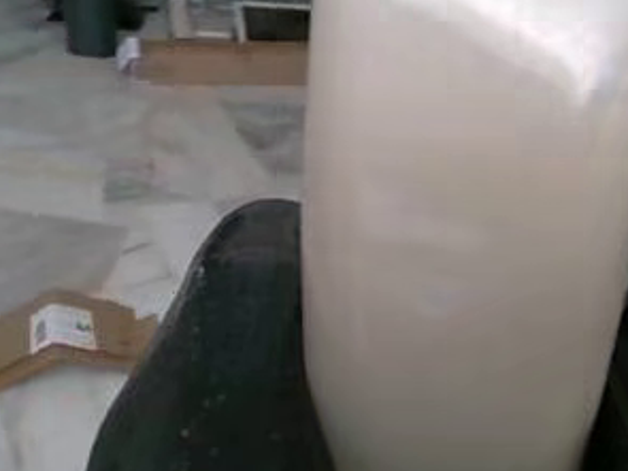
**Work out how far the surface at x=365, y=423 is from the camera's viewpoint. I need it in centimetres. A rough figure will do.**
6

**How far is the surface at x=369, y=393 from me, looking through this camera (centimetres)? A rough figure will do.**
6

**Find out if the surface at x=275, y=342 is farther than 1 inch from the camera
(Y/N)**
Y

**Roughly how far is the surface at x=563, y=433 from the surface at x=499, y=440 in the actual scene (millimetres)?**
5

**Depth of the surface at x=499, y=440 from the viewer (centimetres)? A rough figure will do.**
6

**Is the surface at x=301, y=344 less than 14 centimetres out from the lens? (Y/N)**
Y

